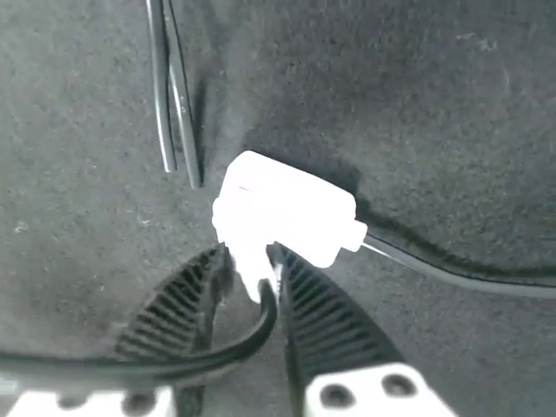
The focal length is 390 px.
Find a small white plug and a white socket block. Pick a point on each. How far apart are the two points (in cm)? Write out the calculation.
Small white plug: at (250, 276), depth ≈ 13.1 cm
White socket block: at (291, 209), depth ≈ 14.4 cm
Gap across the image ≈ 2.6 cm
Depth gap = 14.4 − 13.1 = 1.3 cm
Straight-line distance = √(gap across the image² + depth gap²) = √(2.6² + 1.3²) = 2.9 cm
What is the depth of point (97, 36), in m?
0.14
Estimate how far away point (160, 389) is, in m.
0.08
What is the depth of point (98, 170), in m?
0.17
